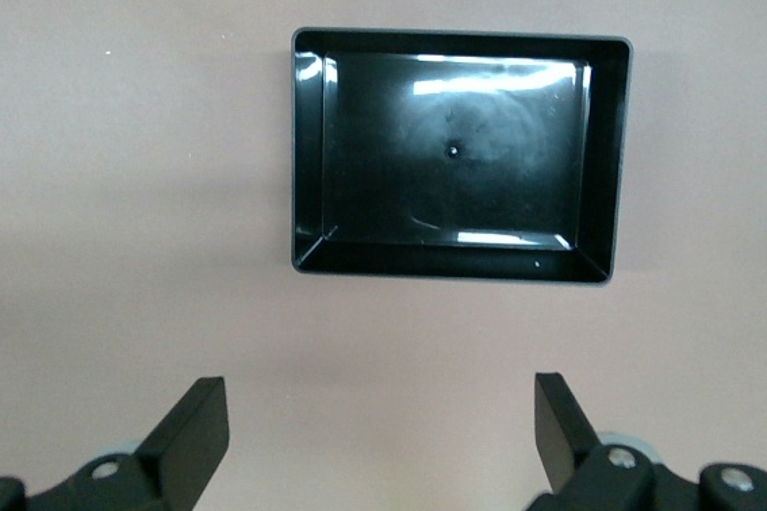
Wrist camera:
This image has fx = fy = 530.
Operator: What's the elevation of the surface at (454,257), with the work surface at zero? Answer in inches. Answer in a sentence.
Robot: Its height is 0.8 inches.
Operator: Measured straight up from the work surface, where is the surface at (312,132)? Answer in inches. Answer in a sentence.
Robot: It's 0.7 inches up.
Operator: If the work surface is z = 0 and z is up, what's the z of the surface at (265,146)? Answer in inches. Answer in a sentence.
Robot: Its height is 0.0 inches.
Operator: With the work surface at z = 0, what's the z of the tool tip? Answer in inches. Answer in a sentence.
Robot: The tips are 17.7 inches up.
